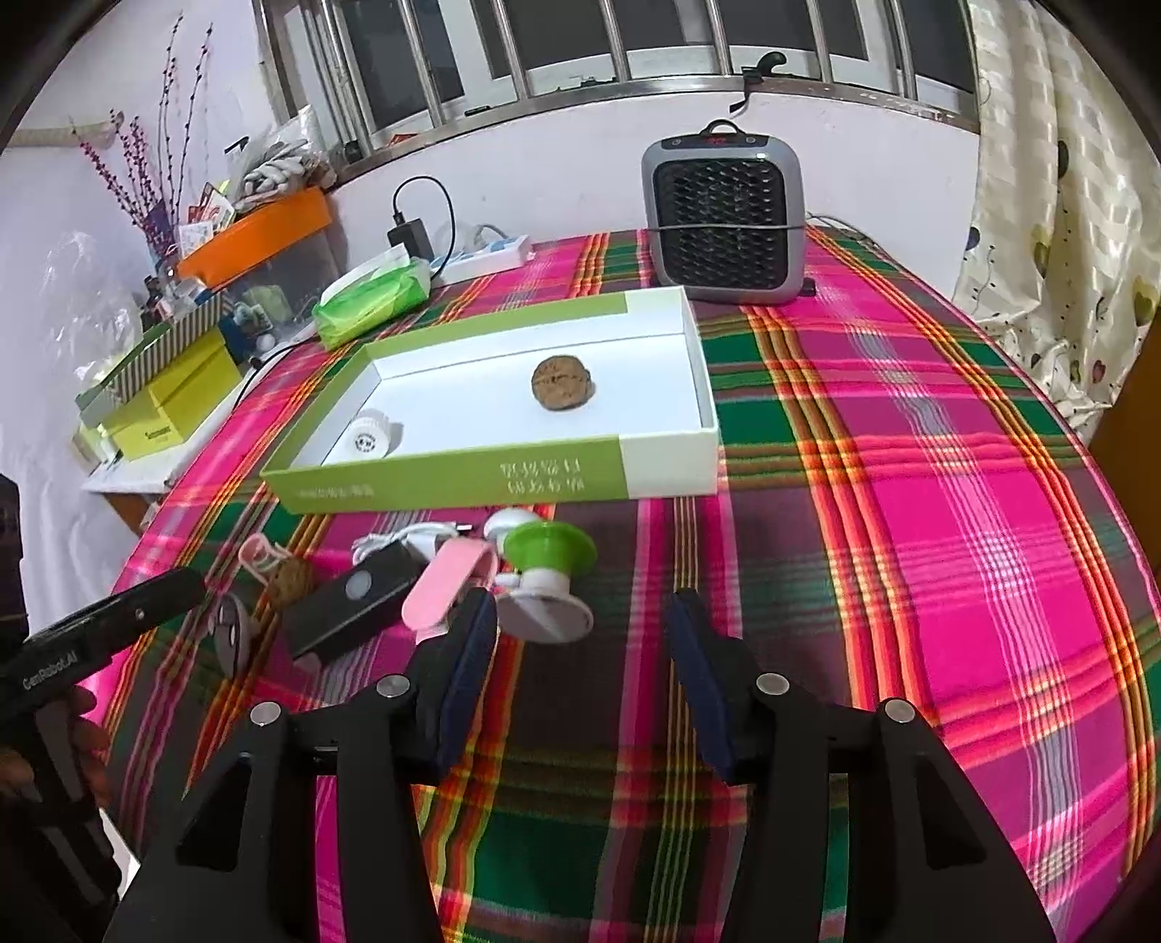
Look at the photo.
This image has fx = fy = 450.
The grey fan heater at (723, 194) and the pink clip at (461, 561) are 0.28 m apart.
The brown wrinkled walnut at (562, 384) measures 0.03 m across.
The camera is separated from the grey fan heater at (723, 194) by 0.24 m.
